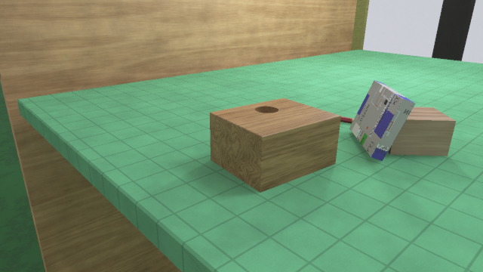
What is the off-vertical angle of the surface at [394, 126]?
About 0 deg.
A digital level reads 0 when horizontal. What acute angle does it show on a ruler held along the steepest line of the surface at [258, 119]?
About 0 deg.
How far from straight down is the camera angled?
About 69 deg.
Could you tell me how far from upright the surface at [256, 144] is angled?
About 0 deg.
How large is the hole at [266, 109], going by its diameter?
About 2.6 centimeters.
